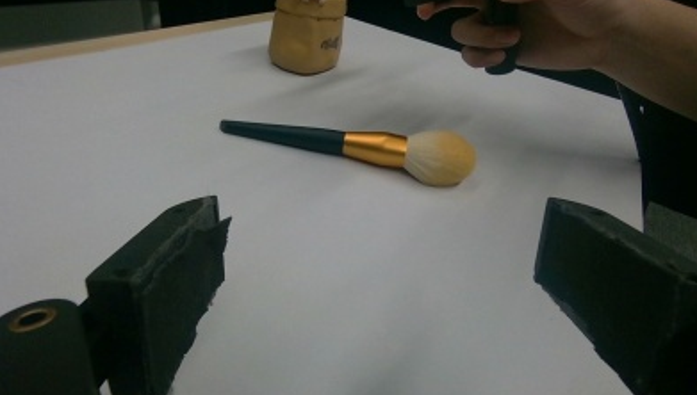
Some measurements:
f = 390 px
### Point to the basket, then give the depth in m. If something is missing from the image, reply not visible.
not visible

